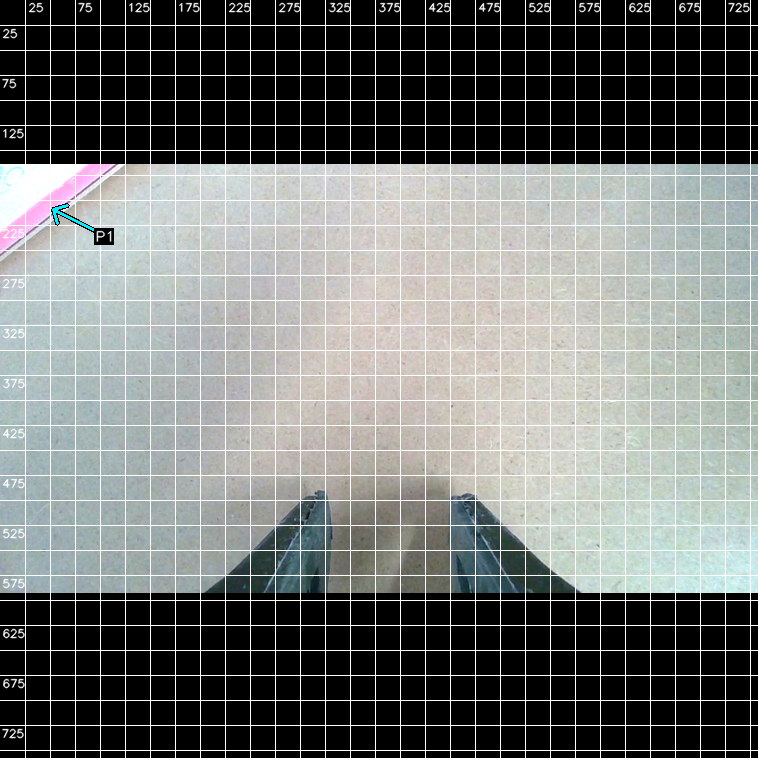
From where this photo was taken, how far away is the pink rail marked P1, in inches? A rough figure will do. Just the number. 6
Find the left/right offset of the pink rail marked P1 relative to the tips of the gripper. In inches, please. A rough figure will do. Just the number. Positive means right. -5
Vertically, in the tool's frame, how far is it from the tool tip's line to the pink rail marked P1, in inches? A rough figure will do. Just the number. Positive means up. 3
